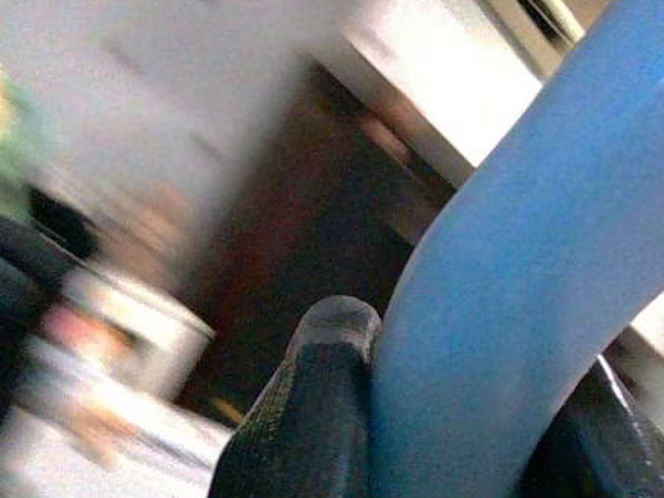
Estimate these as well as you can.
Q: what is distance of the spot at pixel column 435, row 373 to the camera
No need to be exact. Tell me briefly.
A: I'd estimate 6 centimetres.
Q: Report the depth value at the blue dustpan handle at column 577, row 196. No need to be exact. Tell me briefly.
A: Somewhere near 6 centimetres.
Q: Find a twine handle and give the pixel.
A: I'd need a view that shows the twine handle, and this one doesn't.
